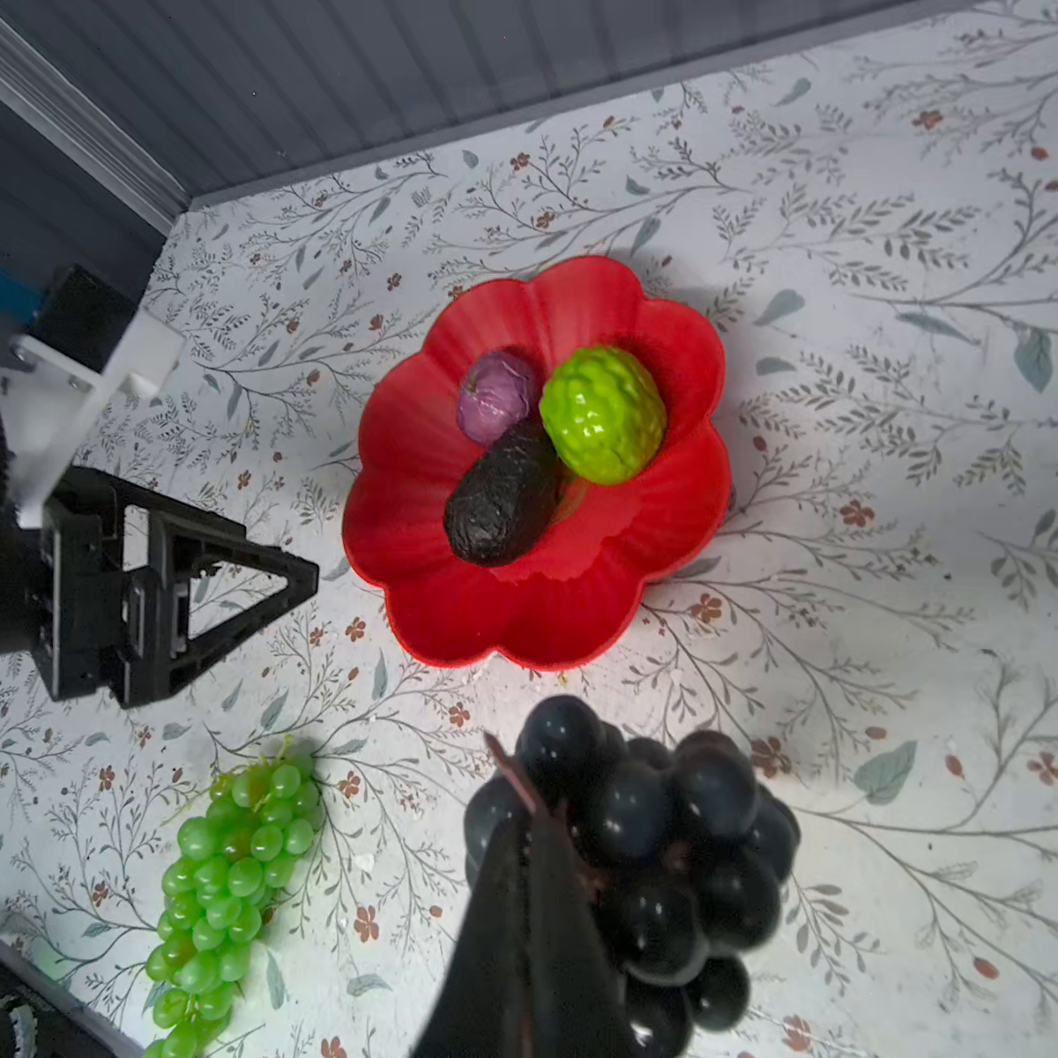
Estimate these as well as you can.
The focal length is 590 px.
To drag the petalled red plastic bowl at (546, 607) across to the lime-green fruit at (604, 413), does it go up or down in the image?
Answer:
Up
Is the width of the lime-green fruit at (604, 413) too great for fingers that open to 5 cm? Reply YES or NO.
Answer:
YES
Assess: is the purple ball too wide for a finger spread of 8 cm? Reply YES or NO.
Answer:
NO
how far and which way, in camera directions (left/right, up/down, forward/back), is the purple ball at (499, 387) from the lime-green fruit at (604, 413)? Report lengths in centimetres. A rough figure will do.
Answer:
Left by 6 cm, up by 2 cm, forward by 6 cm
